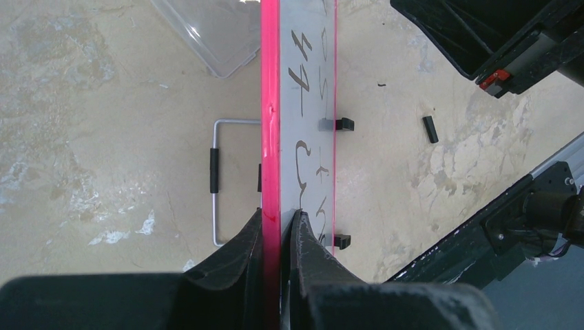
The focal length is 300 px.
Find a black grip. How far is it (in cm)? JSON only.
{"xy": [213, 168], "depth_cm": 34.8}
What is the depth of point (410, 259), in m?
0.44
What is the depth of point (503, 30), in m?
0.17
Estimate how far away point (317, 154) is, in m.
0.20
